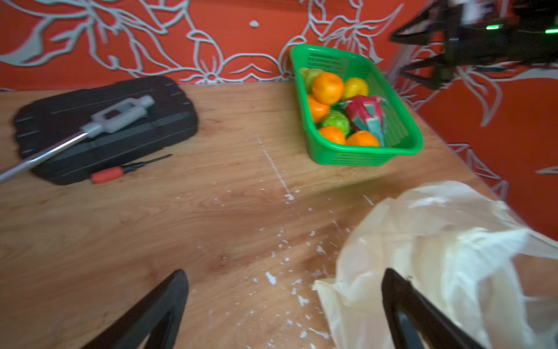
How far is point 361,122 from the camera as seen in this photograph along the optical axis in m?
0.481

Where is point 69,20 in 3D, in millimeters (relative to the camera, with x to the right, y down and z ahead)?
(-416, -266, 378)

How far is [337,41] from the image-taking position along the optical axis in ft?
2.039

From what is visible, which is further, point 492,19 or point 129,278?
point 492,19

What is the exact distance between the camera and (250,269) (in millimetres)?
306

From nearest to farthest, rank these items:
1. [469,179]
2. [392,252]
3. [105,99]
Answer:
[392,252] → [105,99] → [469,179]

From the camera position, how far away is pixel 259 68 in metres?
0.593

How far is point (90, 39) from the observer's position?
409 mm

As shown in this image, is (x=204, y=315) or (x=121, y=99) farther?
(x=121, y=99)

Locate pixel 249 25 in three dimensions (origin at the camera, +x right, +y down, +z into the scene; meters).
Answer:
(-0.088, -0.339, 0.498)

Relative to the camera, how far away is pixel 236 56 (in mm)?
541

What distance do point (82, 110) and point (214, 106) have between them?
0.241 metres

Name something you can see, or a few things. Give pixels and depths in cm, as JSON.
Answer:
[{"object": "red-handled screwdriver", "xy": [108, 174], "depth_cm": 32.8}, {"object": "plastic bag", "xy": [437, 236], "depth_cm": 20.4}]

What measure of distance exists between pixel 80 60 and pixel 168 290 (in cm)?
58.9

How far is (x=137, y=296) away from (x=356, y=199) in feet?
1.312

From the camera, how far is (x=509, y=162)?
545 mm

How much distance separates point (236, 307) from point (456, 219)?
29.5 cm

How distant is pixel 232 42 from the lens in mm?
513
